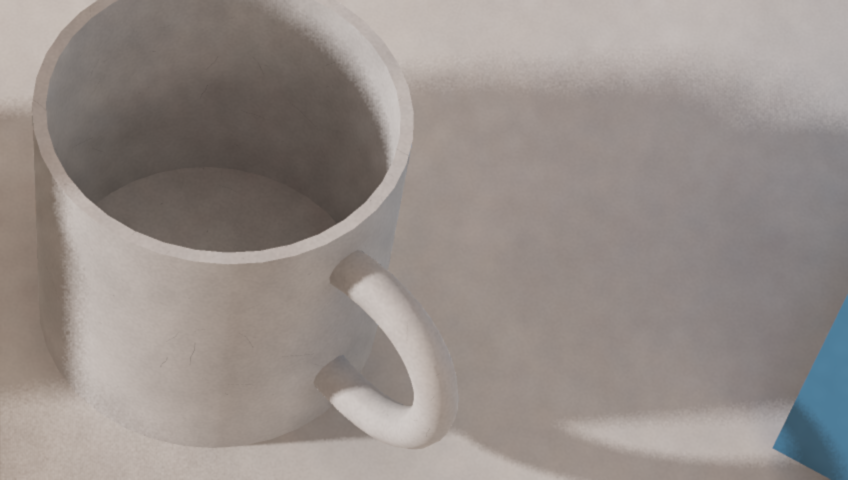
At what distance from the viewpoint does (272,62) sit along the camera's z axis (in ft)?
1.756

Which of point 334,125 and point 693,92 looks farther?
point 693,92

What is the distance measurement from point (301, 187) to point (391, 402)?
0.081 meters

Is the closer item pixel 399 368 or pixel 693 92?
pixel 399 368

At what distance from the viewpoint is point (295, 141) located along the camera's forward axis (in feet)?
1.821

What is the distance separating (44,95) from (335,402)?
0.325ft

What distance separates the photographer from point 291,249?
18.49 inches

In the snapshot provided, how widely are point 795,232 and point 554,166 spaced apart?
0.218ft

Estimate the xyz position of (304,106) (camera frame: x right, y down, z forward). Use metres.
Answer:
(-0.029, -0.033, 0.543)

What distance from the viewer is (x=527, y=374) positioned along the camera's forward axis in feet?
1.805

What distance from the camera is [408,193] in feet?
1.899

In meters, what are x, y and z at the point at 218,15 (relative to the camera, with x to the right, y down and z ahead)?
(-0.049, -0.053, 0.523)

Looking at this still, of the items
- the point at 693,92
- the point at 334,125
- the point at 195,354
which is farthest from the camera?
the point at 693,92

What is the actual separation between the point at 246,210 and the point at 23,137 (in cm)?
6.3

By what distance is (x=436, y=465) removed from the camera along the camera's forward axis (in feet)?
1.744

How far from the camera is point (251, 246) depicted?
558 mm

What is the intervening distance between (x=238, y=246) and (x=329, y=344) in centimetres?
5.8

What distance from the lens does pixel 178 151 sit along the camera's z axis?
0.563m

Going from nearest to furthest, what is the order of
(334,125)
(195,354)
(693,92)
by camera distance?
(195,354) → (334,125) → (693,92)

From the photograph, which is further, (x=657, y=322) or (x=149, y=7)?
(x=657, y=322)

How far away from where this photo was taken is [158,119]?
1.804ft

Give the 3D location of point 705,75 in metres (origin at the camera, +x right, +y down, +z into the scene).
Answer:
(0.079, -0.046, 0.616)
